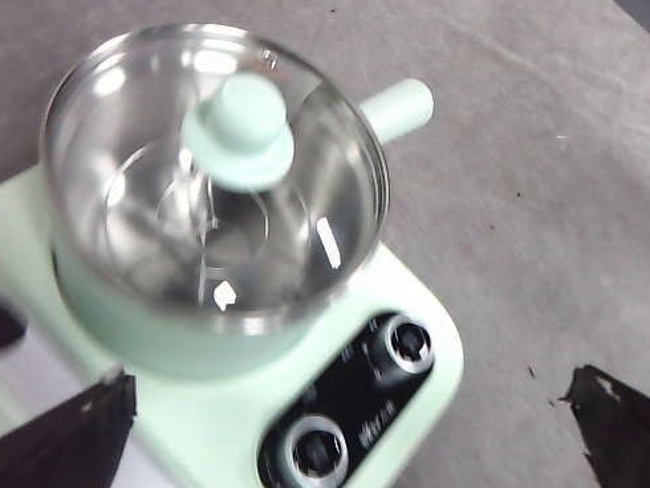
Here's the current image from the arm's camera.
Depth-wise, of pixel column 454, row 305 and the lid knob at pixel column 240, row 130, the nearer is the lid knob at pixel column 240, row 130.
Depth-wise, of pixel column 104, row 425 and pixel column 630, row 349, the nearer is pixel column 104, row 425.
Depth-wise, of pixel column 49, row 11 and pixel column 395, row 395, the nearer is pixel column 395, row 395.
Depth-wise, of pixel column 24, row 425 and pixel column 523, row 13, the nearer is pixel column 24, row 425.
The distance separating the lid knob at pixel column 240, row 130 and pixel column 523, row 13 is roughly 54 cm.
